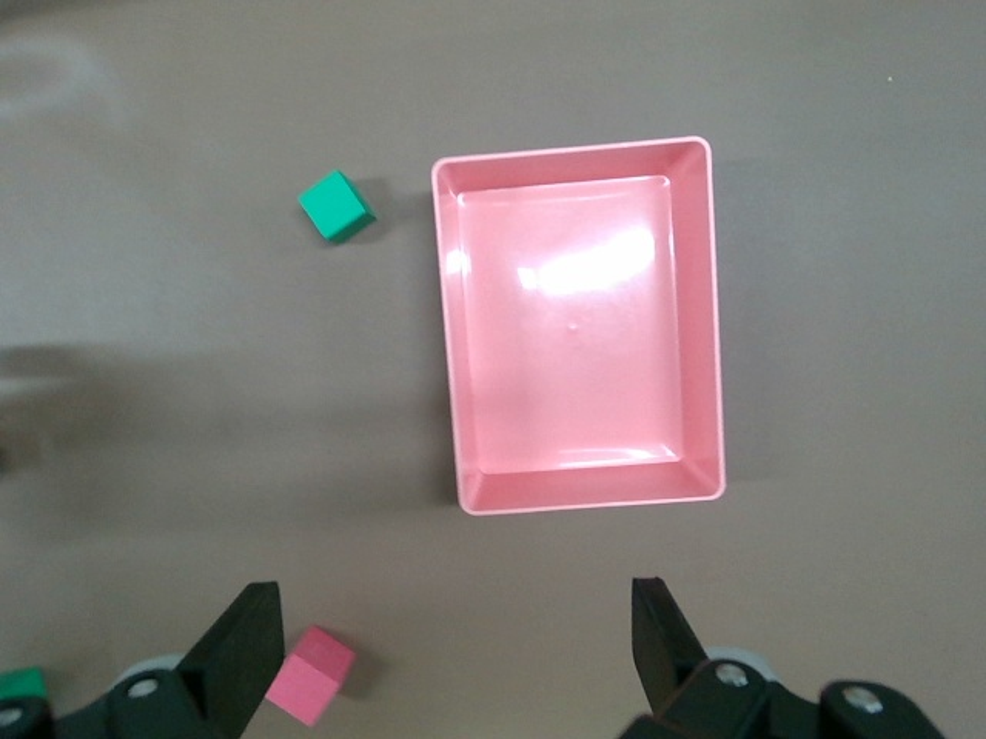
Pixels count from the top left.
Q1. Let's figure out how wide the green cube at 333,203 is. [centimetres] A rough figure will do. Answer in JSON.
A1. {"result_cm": 5}

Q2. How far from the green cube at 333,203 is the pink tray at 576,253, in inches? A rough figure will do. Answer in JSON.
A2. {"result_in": 10}

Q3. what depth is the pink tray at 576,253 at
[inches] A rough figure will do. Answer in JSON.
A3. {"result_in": 24}

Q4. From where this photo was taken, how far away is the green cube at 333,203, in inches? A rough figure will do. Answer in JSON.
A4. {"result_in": 23}

